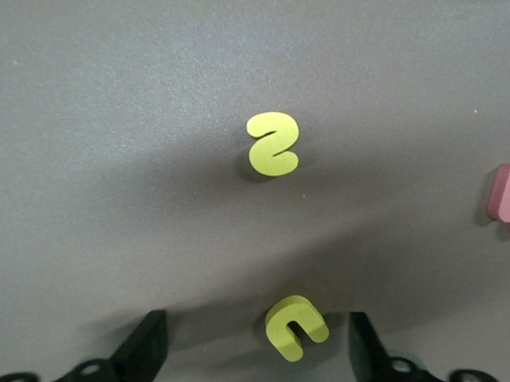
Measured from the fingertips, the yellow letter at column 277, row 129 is 0.09 m away.
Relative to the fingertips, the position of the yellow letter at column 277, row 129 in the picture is higher.
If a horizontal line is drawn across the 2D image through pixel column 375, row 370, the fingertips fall above it.
